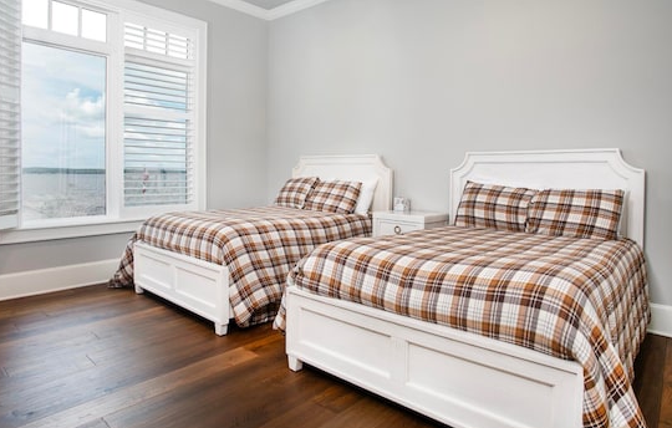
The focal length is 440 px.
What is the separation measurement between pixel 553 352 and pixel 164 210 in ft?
12.6

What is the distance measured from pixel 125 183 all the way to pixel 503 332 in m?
3.62

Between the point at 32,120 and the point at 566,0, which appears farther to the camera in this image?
the point at 32,120

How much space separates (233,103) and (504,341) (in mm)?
4029

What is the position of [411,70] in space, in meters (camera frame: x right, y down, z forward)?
(0.66, -1.26, 3.82)

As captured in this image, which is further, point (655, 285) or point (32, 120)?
point (32, 120)

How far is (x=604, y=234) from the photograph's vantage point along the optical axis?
2.54 m

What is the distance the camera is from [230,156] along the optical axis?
481 cm

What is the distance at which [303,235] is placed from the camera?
10.5 feet

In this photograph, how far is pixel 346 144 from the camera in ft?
14.3

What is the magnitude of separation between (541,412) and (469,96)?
260 cm

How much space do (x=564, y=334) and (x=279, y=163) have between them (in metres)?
4.02

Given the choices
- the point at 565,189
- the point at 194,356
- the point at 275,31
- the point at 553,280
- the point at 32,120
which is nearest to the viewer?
the point at 553,280

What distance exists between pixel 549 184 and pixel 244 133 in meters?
3.20

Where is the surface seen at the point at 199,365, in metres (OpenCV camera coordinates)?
(-0.70, 0.78, 2.32)

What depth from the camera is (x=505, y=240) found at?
2.42 m

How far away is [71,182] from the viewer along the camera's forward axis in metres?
3.77

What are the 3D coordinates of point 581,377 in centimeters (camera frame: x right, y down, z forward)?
(75, 50, 134)

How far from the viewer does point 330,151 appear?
14.8ft

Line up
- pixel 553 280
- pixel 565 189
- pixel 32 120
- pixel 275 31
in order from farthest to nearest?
pixel 275 31 → pixel 32 120 → pixel 565 189 → pixel 553 280

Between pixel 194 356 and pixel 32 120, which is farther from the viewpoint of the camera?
pixel 32 120

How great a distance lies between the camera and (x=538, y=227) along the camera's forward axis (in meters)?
2.72

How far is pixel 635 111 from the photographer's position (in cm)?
273
